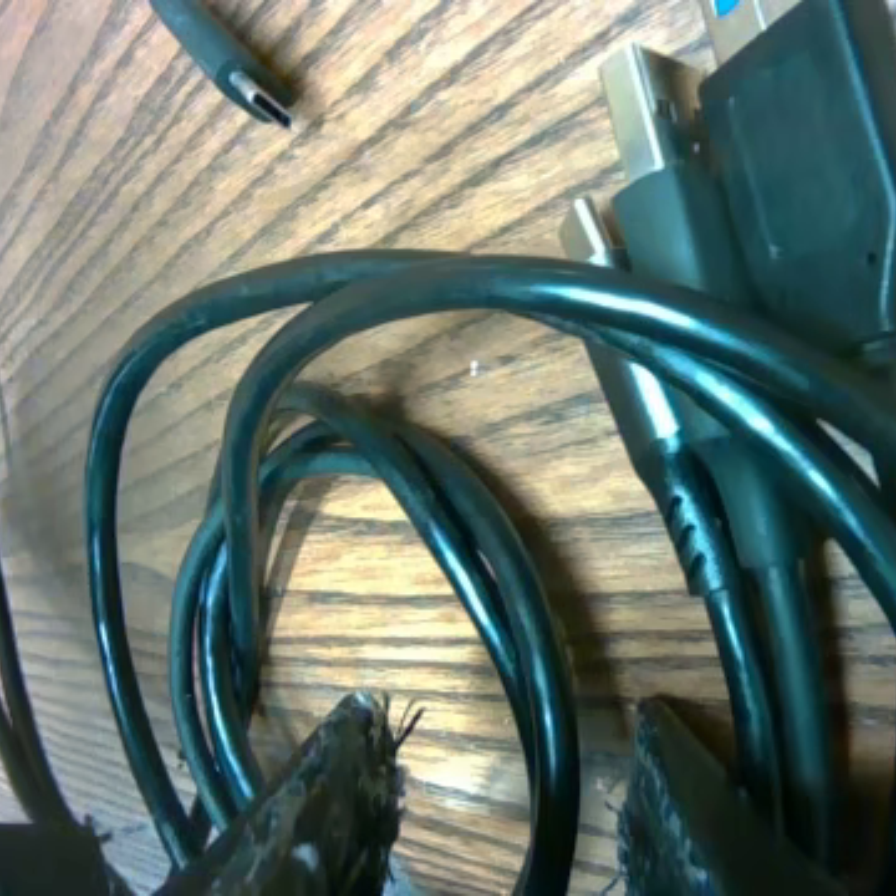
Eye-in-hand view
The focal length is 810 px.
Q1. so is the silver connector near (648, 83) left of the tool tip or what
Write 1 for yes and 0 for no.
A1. 0

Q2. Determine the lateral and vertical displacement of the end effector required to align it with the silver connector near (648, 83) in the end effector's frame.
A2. 0.012 m right and 0.070 m up.

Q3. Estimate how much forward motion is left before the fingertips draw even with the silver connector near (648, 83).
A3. 0.015 m.

